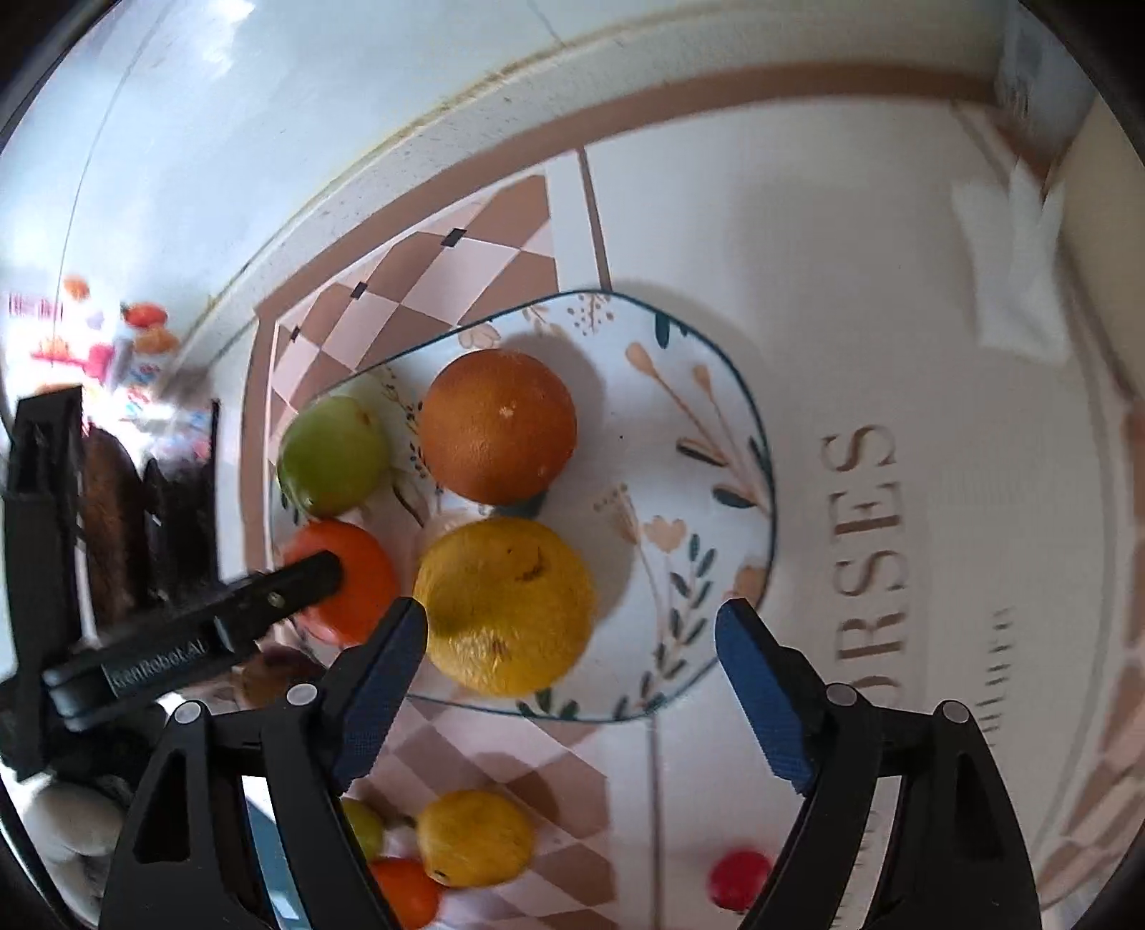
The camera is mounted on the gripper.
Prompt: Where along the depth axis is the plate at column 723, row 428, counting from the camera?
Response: 5.3 in.

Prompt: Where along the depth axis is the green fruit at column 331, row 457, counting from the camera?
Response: 6.8 in.

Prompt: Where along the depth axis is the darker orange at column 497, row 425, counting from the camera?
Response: 5.1 in.

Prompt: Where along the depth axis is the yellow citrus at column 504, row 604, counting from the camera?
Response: 4.7 in.

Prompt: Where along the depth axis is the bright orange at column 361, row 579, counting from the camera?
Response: 6.8 in.

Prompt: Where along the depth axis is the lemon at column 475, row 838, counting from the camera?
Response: 5.7 in.

